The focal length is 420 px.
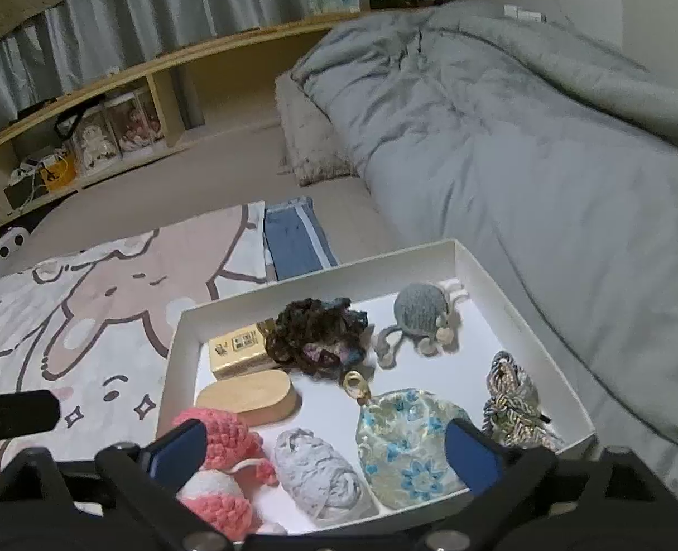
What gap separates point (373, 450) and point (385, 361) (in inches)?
4.29

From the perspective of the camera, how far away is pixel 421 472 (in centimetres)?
25.4

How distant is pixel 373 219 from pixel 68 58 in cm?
132.7

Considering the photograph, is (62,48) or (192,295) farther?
(62,48)

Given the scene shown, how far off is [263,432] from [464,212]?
0.318 metres

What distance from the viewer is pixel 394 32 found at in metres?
0.789

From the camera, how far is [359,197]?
75.3 centimetres

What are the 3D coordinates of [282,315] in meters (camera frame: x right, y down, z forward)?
(-0.053, 0.037, 0.391)

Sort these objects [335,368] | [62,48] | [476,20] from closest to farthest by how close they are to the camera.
[335,368]
[476,20]
[62,48]

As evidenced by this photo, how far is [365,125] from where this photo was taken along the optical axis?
2.273 feet

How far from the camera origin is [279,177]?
898 millimetres

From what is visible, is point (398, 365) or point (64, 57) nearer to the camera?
point (398, 365)

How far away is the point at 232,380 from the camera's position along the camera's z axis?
36.5cm

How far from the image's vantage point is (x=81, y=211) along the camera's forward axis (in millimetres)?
955

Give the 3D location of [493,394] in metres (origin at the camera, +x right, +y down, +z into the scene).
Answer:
(0.118, 0.088, 0.292)

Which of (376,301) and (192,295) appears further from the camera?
(192,295)

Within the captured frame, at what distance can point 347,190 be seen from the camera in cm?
79.3

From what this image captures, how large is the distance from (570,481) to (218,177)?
974 millimetres

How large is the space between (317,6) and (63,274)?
3.477 feet

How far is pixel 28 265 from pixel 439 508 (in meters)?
0.959

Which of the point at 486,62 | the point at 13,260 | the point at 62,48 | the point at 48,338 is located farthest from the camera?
the point at 62,48

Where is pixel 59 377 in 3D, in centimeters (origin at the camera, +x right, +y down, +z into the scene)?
(-36.2, 12.2, 43.8)

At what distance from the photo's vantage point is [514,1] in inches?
36.52
